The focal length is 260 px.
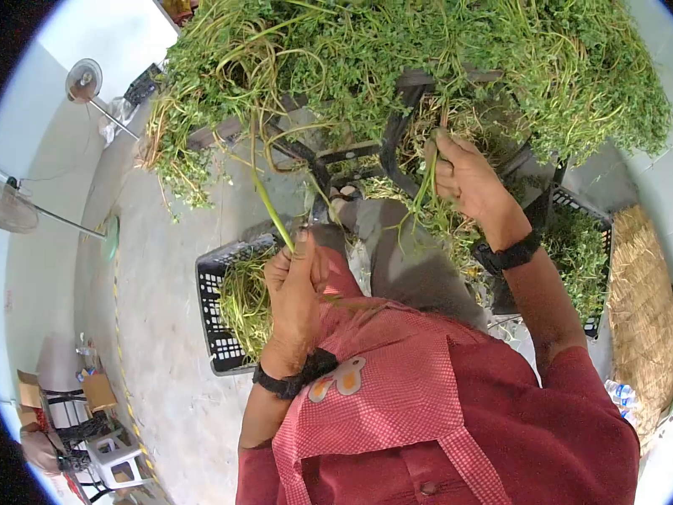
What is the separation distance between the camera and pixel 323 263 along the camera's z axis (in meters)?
0.275

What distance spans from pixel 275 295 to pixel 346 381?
0.111 m

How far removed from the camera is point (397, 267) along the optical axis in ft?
1.551

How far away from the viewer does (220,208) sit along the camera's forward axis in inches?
50.36

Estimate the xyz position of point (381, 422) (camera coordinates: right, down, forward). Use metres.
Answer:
(0.034, 0.142, 0.180)

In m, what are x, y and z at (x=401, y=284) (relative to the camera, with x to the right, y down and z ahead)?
(0.119, 0.059, 0.464)

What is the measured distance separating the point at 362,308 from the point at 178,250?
1355 millimetres

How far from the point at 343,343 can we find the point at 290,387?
0.383 ft

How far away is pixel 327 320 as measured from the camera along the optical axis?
42.0cm

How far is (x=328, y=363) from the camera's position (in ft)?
1.013

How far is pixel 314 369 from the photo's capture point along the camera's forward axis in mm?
294

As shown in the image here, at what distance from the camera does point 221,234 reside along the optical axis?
126.8 cm

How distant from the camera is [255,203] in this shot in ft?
4.177

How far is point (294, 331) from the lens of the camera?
0.786 feet

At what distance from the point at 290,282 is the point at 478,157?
0.818ft

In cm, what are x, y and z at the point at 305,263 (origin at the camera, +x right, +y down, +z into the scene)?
(-2.9, 1.1, 23.9)
